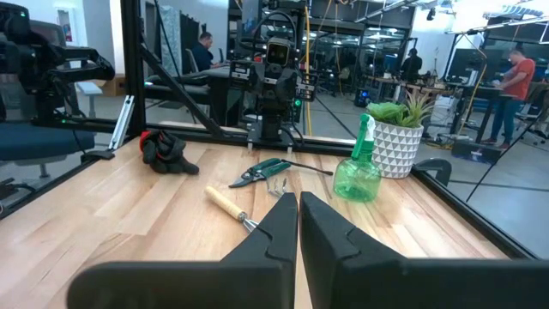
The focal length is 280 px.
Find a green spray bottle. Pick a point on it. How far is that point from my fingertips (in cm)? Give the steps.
Where the fingertips would meet: pixel (299, 203), depth ≈ 10.9 cm
Green spray bottle: pixel (357, 179), depth ≈ 50.7 cm
Forward = object depth - fingertip depth = 50.7 - 10.9 = 39.8 cm
Right of the fingertips ≈ 14.5 cm
Down from the fingertips ≈ 2.4 cm
Total distance = √(forward² + right² + down²) = √(39.8² + 14.5² + 2.4²) = 42.4 cm
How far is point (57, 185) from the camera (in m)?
0.470
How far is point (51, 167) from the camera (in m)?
1.797
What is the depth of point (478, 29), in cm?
455.3
